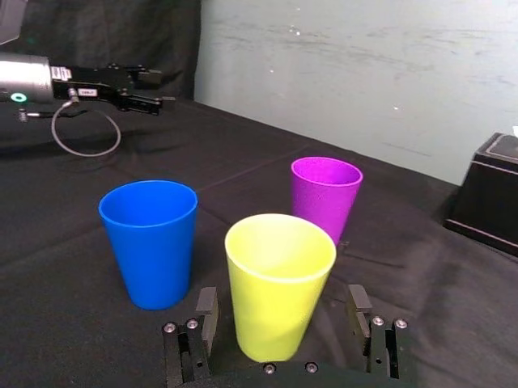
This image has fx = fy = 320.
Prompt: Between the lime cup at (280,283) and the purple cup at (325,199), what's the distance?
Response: 13 cm

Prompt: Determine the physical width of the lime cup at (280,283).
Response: 5 cm

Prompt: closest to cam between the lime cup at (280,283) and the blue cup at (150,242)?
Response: the lime cup

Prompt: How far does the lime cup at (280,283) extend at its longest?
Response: 9 cm

